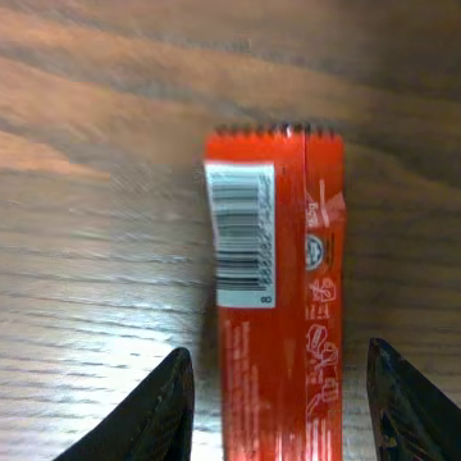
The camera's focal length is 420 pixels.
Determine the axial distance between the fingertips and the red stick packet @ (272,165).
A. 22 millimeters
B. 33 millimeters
A.
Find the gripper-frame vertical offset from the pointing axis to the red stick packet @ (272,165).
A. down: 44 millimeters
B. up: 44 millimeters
B.
